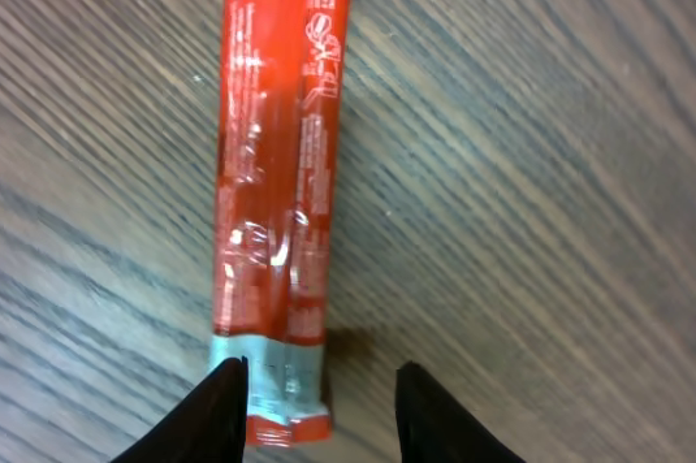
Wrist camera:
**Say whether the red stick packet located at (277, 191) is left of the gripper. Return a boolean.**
True

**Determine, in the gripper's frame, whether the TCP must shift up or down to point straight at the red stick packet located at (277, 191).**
You'd move up.

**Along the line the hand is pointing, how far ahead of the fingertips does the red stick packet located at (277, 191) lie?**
I'd say 2.7 cm.

